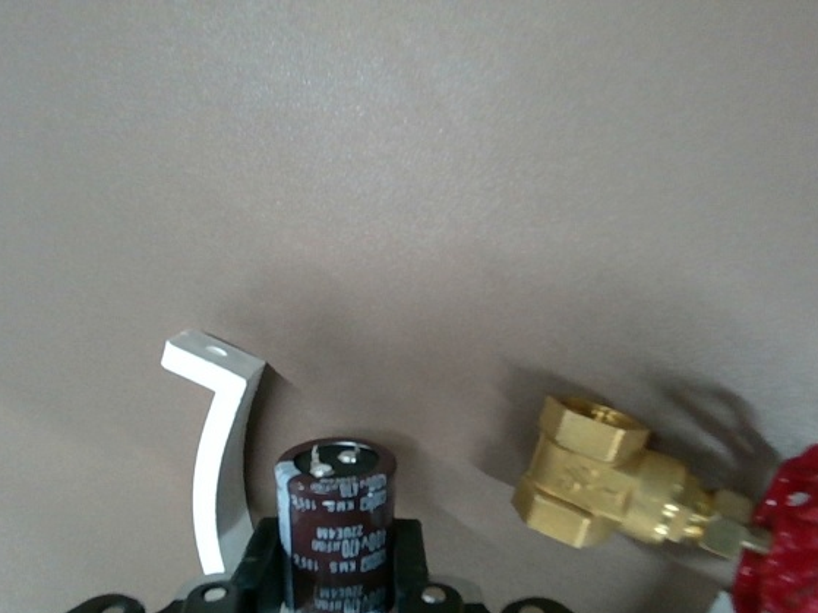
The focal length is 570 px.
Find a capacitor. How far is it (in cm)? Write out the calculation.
Location: (334, 482)
Endpoints: (283, 544), (391, 544)
Size in the image = 391 - 283 = 108 px
Real size: about 2.7 cm
Depth = focal length * real size / size in the image = 570 * 2.7 / 108 = 14.2 cm
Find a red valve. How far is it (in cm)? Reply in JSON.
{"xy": [786, 585], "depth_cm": 12.0}
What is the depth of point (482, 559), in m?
0.176
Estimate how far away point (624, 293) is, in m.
0.155
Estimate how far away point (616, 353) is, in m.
0.158
